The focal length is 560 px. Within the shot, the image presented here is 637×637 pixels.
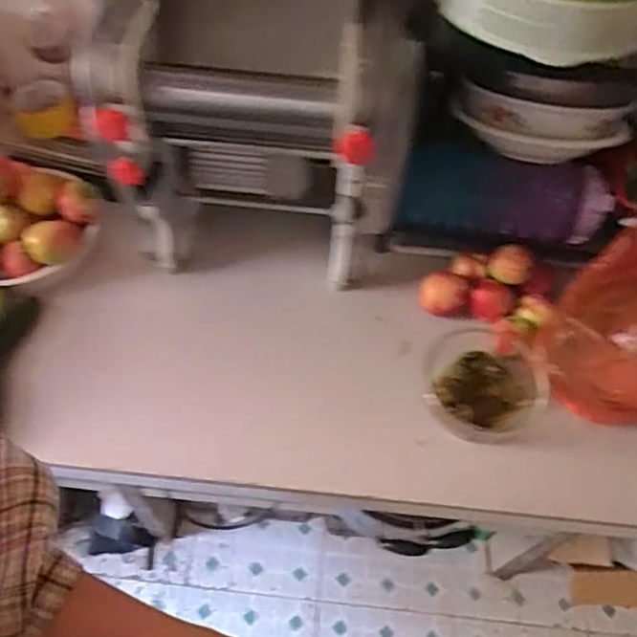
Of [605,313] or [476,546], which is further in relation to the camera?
[476,546]

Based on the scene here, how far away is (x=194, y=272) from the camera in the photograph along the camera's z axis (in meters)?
0.813

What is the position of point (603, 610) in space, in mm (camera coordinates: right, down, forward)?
(644, 661, 1266)

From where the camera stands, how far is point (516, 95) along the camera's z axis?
65.4 cm

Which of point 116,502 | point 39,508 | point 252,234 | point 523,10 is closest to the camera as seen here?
point 39,508

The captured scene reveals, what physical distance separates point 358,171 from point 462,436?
0.332 m

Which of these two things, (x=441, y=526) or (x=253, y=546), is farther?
(x=253, y=546)

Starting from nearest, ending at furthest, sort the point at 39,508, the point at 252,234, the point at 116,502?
the point at 39,508
the point at 252,234
the point at 116,502

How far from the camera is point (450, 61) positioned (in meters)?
0.688

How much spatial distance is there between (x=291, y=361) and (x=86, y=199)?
36.3 cm

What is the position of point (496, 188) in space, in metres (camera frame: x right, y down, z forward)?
(0.241, -0.175, 0.755)

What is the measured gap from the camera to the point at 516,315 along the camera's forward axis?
0.729 meters

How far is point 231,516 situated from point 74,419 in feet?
1.702

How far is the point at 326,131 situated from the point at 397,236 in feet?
0.865

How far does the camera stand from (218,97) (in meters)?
0.562

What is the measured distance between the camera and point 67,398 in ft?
2.230

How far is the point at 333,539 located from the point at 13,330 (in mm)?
885

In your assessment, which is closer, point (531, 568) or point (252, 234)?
point (252, 234)

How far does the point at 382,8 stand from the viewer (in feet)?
2.375

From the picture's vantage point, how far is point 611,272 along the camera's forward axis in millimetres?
601

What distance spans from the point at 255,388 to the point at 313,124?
36.0 cm

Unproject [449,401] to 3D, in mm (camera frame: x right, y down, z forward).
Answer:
(157, 100, 675)

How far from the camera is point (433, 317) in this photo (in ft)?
2.471
